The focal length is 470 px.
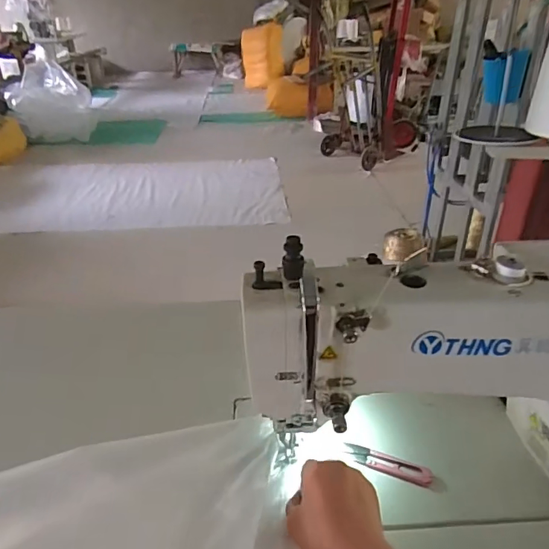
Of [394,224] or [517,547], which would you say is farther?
[394,224]

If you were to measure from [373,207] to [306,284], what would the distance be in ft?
8.27

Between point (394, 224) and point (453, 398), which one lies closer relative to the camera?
point (453, 398)

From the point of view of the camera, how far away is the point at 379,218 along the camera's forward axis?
269.4cm

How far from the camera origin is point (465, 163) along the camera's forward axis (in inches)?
70.37

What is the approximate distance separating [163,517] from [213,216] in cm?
245.9

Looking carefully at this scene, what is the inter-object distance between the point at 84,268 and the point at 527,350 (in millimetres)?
2622

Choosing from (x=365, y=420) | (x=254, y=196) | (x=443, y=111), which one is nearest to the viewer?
(x=365, y=420)

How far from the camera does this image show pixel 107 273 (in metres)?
2.69

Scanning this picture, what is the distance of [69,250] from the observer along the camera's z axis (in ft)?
8.68

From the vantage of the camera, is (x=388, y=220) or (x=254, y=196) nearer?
(x=388, y=220)

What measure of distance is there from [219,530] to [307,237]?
7.327ft

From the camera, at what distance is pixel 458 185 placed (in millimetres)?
1880

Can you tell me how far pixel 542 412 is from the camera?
46.7 cm

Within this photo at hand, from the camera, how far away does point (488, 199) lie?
1.63 metres

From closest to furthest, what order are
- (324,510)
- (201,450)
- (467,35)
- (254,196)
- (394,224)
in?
(324,510)
(201,450)
(467,35)
(394,224)
(254,196)

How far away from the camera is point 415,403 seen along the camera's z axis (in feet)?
1.85

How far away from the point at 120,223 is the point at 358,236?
135.7 cm

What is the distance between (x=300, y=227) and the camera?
2.63 m

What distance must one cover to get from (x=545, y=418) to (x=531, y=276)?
0.16 metres

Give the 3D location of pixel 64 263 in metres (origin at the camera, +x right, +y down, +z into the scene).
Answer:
(-1.196, -0.060, 2.649)

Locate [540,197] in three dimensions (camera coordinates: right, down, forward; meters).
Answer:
(0.581, -0.168, 1.016)

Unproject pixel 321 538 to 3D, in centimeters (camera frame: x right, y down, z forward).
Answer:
(3.8, 21.3, 37.7)
